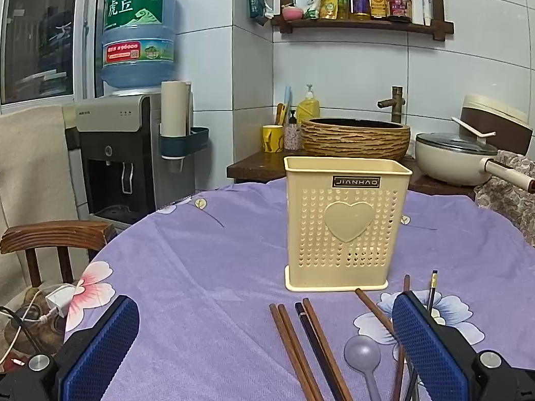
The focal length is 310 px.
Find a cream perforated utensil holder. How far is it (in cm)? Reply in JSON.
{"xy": [345, 206], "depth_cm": 33.8}
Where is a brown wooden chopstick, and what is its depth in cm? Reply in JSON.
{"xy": [283, 321], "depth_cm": 32.2}
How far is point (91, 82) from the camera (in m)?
1.00
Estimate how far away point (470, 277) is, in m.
0.37
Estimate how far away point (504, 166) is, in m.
0.68
